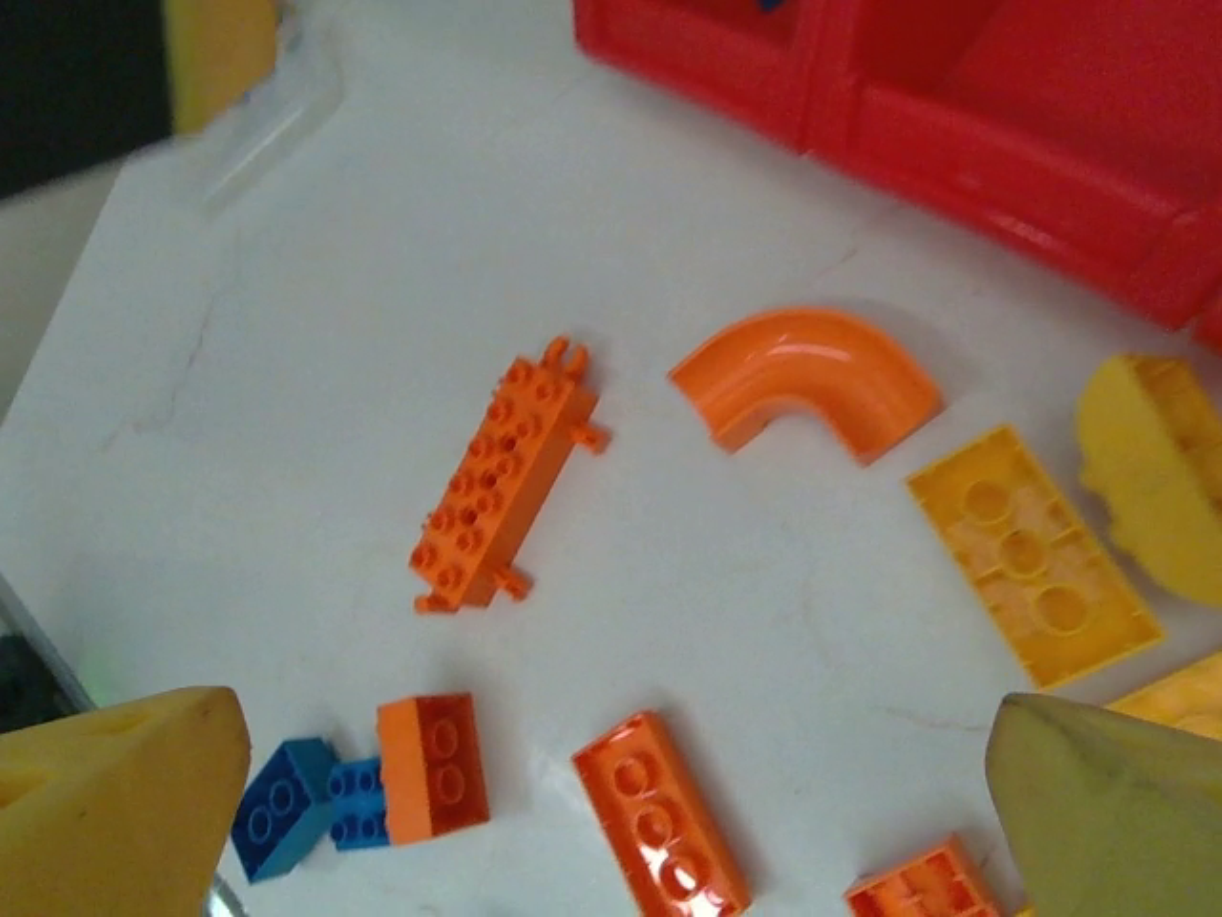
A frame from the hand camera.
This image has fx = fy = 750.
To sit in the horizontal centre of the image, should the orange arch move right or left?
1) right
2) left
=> 2
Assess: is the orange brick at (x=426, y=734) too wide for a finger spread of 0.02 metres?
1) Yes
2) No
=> 1
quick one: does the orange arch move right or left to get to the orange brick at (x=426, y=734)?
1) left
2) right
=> 1
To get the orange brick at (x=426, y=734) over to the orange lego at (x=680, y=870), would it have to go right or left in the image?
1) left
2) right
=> 2
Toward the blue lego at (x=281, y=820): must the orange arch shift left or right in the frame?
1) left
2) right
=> 1
